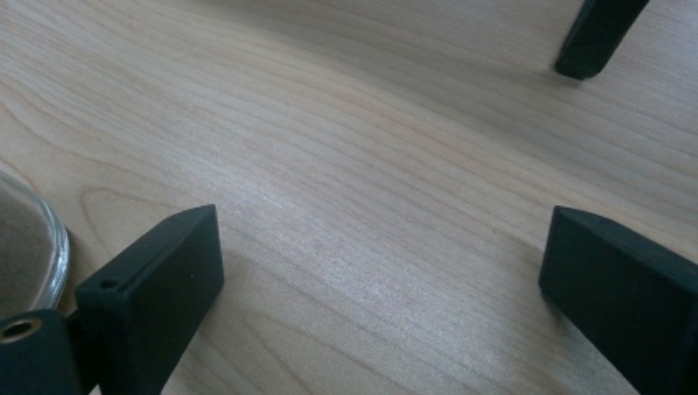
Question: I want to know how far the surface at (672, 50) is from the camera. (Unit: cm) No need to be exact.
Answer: 16

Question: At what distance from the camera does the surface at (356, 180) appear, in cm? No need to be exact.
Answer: 13

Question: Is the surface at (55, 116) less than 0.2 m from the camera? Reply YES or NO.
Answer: YES.

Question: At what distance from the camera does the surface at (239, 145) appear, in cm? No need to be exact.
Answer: 13

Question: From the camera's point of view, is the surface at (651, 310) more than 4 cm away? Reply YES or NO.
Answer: YES.

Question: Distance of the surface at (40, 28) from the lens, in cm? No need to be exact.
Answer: 17

